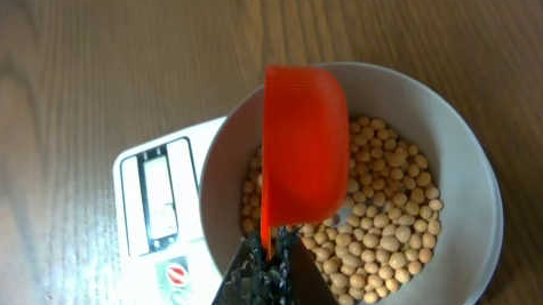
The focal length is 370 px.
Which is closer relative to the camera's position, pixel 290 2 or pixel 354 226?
pixel 354 226

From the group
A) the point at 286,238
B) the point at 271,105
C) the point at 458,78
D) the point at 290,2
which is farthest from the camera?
the point at 290,2

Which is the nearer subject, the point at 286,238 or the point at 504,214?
the point at 286,238

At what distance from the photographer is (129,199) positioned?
24.3 centimetres

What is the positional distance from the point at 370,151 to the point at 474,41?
13.0 cm

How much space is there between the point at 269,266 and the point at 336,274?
0.331 feet

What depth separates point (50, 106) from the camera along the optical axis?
0.296 meters

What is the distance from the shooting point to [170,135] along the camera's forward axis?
24.7 centimetres

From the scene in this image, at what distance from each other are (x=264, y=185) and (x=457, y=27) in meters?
0.211

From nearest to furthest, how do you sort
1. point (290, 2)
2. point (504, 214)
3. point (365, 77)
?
point (365, 77) → point (504, 214) → point (290, 2)

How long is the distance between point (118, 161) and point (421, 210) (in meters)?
0.193

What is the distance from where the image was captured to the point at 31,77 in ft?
1.013

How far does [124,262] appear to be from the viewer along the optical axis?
0.234m

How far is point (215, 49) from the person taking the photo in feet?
0.932

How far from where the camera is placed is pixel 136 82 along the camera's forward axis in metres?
0.288

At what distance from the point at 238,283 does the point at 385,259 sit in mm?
115

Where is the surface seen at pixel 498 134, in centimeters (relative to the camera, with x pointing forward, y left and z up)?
(23.1, -14.0, 1.1)

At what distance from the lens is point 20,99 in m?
0.304

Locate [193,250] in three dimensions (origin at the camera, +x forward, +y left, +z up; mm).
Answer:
(222, 46, -58)

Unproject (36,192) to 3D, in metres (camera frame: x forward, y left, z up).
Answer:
(0.276, 0.179, -0.030)

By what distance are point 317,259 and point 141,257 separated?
11.5cm

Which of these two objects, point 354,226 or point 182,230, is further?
point 182,230

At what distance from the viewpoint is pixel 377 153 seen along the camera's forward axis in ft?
0.616
